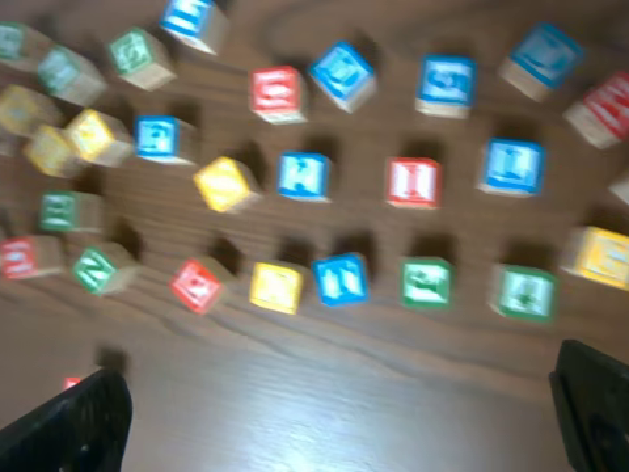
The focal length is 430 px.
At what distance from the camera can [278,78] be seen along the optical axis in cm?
29.7

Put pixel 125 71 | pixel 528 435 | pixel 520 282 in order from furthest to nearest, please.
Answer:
pixel 125 71 → pixel 528 435 → pixel 520 282

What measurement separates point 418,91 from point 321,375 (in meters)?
0.223

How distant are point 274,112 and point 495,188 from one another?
15.7cm

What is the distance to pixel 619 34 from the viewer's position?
0.276 metres

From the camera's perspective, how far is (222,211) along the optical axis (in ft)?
1.114

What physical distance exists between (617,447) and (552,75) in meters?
0.243

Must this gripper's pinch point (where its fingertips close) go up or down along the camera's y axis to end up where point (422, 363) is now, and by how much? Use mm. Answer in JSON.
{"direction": "down", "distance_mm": 58}

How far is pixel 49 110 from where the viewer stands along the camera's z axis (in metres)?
0.359

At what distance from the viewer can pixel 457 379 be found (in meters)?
0.300

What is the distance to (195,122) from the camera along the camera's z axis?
0.345 meters

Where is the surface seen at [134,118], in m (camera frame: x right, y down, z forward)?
(-0.150, -0.098, 0.357)

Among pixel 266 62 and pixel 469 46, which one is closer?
pixel 469 46

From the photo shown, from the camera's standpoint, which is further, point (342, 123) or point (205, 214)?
point (205, 214)

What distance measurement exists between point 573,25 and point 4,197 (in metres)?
0.480

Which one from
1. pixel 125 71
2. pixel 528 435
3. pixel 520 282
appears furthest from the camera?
pixel 125 71

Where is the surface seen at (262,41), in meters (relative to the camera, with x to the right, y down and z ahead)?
(-0.040, -0.152, 0.332)

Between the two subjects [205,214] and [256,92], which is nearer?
[256,92]

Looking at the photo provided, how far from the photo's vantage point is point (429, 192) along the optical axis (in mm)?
275

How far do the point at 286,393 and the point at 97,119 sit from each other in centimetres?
25.6

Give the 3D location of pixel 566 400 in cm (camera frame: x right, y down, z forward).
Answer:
(5.4, 3.5, 8.9)

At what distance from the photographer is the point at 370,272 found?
314mm

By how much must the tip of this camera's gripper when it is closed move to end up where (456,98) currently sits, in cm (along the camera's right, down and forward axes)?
(8.9, -12.2, 17.5)

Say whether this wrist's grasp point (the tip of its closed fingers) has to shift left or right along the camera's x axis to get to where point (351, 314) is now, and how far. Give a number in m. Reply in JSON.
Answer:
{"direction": "right", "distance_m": 0.025}

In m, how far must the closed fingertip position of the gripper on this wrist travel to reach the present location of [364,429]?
0.249

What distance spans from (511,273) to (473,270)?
0.035 metres

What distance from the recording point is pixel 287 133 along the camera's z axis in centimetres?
32.7
